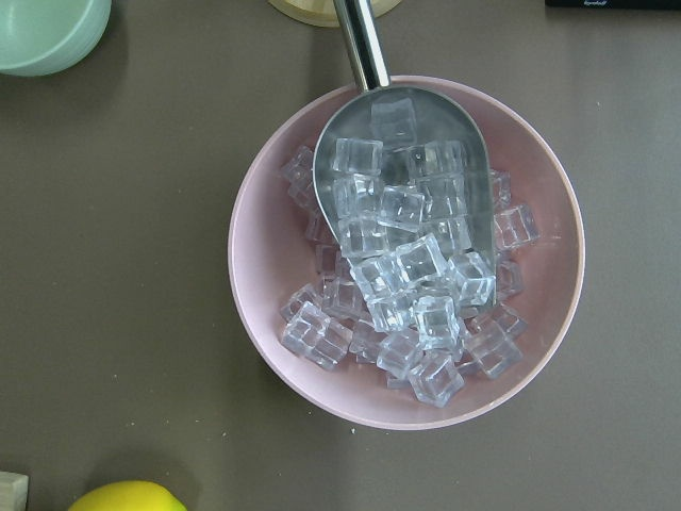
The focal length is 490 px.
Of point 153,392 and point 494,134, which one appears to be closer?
point 494,134

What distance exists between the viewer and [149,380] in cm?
38.4

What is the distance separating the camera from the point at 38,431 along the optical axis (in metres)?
0.388

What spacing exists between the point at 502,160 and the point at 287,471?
0.891 feet

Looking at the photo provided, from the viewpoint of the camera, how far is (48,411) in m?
0.388

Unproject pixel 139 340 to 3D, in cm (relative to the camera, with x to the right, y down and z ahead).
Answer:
(-15.8, 6.8, 38.6)

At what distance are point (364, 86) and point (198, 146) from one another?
178mm

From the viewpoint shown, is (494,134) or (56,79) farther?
(56,79)

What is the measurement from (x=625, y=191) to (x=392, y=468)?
26.9cm

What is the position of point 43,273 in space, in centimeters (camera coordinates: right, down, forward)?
(-24.0, 1.5, 39.5)

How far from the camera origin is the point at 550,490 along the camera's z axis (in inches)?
14.01

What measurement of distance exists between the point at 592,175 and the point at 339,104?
203 mm

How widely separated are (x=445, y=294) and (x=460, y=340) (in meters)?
0.031

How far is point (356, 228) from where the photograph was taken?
0.290 metres

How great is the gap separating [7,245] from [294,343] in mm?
267

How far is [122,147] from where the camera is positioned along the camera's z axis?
0.396m

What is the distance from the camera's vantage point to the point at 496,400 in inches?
10.58

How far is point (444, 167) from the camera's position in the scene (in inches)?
11.24

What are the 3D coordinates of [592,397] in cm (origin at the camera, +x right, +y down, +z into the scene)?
(18.2, 10.4, 35.7)

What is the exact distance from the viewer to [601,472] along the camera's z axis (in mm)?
354

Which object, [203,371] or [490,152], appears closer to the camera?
[490,152]
